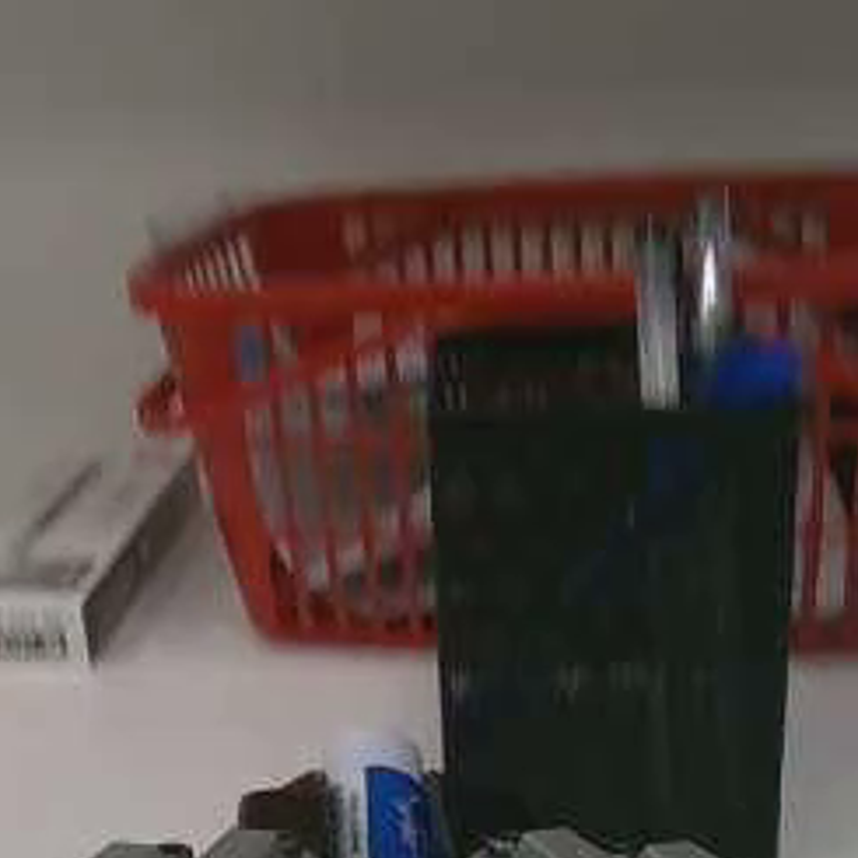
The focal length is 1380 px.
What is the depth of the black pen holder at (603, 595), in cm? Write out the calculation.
Physical size ≈ 7.0 cm
Edges: (439, 595), (789, 595)
Size in pixels = 789 - 439 = 350 px
Distance from the camera = focal length · physical size / size in pixels = 1380 · 7.0 / 350 = 27.6 cm
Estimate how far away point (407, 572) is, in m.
0.393
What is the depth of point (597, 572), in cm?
27.5
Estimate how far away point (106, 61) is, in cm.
53.5
